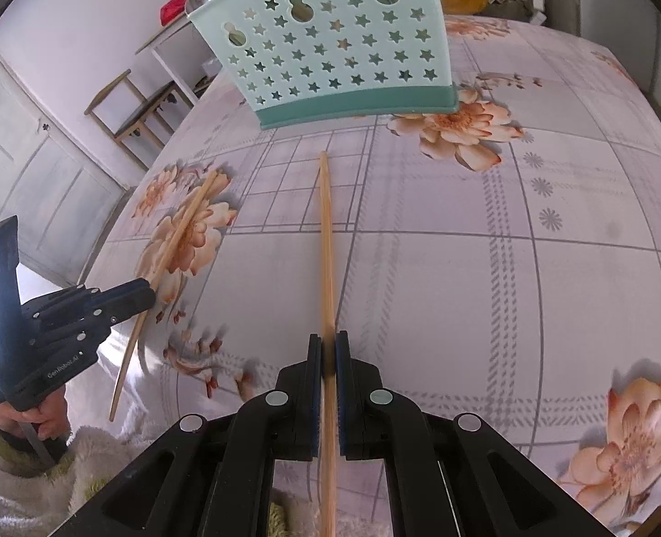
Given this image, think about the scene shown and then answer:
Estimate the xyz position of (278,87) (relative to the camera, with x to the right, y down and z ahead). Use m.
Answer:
(-0.045, -0.156, 0.202)

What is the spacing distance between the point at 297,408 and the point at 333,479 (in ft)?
0.171

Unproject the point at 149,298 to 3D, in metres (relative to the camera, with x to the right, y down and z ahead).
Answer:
(-0.137, 0.021, 0.179)

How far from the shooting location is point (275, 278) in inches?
6.17

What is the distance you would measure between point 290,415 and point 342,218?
0.115 meters

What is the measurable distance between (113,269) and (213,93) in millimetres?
358

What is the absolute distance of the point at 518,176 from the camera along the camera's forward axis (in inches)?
5.31

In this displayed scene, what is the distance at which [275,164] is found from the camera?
21.1 centimetres

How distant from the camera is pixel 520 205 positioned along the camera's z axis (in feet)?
0.415

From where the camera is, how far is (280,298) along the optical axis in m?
0.149

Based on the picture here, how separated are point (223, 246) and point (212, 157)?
137mm

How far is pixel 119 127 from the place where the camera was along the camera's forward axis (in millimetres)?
1187

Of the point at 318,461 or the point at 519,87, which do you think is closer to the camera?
the point at 318,461

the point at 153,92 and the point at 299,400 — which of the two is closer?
the point at 299,400

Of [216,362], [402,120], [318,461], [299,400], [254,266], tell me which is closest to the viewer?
[299,400]

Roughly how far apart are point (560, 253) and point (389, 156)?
0.122m

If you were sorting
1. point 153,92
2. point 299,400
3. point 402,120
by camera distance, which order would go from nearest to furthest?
point 299,400 → point 402,120 → point 153,92

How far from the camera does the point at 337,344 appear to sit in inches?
4.29

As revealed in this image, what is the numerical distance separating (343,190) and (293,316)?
85mm

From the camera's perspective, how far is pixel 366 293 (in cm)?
13.4

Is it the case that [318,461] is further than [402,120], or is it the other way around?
[402,120]

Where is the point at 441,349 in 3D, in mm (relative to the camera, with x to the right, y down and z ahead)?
(47, 34, 109)

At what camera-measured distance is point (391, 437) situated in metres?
0.061
